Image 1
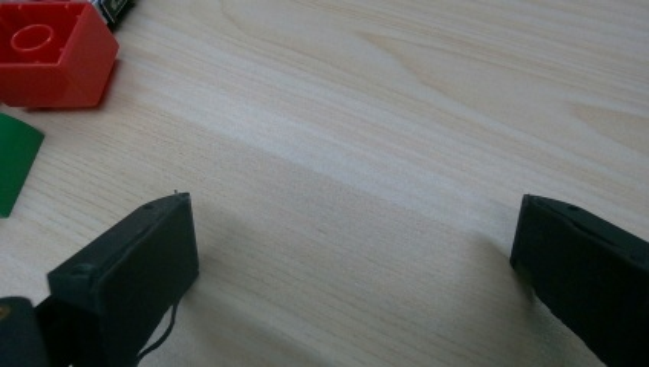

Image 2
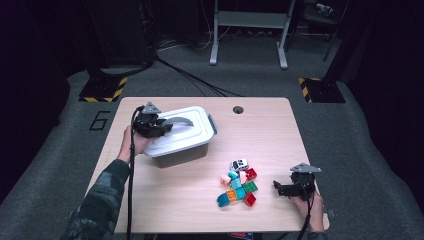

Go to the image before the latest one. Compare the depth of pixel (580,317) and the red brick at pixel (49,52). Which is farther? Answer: The red brick at pixel (49,52)
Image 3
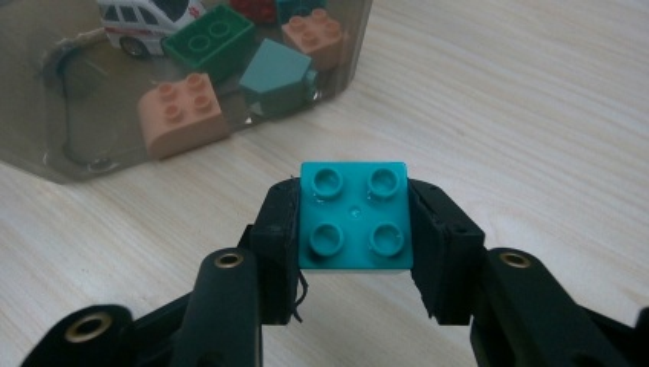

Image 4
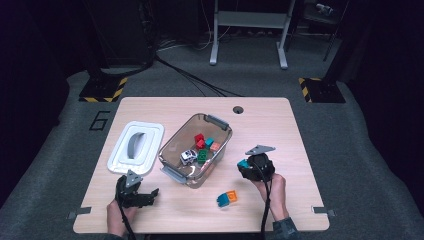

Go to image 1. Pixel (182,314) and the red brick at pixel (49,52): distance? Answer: ~9.6 cm
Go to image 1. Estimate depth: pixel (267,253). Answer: ~9.9 cm
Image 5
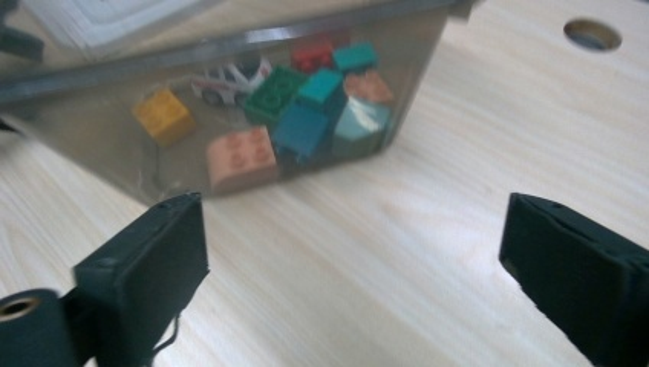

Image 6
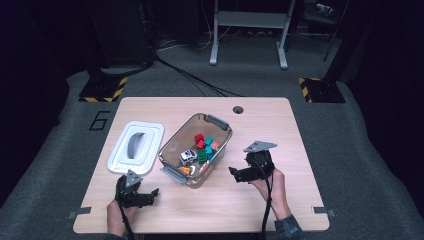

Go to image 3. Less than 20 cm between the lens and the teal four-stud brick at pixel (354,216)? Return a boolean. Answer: True
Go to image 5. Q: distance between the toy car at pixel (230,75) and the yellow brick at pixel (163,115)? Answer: ~3.7 cm
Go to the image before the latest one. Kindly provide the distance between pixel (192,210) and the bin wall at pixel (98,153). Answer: ~11.1 cm
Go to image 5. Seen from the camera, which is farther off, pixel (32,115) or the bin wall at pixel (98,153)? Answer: The bin wall at pixel (98,153)
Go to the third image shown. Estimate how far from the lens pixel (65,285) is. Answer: ~16.6 cm
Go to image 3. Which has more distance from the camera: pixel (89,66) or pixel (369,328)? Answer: Pixel (89,66)
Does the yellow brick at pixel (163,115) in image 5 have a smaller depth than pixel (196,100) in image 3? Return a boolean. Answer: True
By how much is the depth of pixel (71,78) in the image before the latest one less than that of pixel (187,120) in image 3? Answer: 6.5 cm
